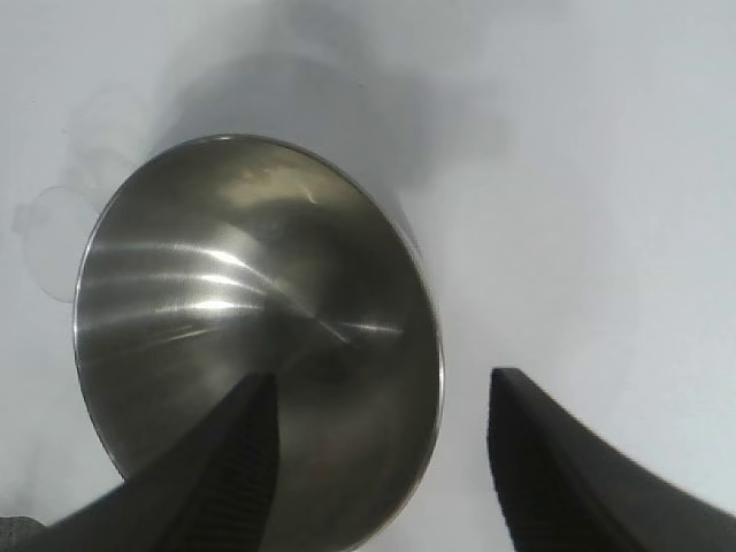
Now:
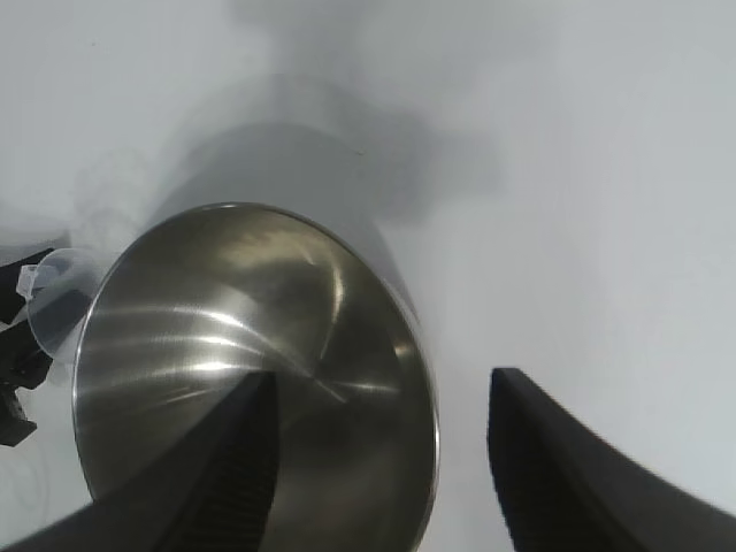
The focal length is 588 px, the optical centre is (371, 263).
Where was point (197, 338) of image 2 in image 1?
[198, 277]
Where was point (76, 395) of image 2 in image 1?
[77, 330]
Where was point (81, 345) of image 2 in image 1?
[79, 282]
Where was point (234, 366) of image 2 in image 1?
[236, 305]
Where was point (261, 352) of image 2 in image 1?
[264, 292]
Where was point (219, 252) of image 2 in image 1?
[217, 189]
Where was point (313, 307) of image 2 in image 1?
[315, 247]
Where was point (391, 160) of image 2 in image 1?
[397, 94]
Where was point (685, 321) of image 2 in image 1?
[697, 261]
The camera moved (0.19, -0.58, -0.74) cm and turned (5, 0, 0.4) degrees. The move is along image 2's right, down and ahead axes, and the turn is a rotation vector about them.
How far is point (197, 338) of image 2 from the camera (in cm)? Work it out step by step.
Same point in image 1: (198, 277)
Lens distortion: small
With the camera's turn undone = (198, 277) rotated by (-5, 0, -0.4) degrees = (197, 330)
Disparity in y = 330 - 338 = -8 px, too small to triangulate
Depth by eye ≈ 35.1 cm
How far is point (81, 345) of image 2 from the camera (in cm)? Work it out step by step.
Same point in image 1: (79, 282)
Lens distortion: small
With the camera's turn undone = (79, 282) rotated by (-5, 0, -0.4) degrees = (77, 336)
Disparity in y = 336 - 345 = -9 px, too small to triangulate
Depth by eye ≈ 30.3 cm
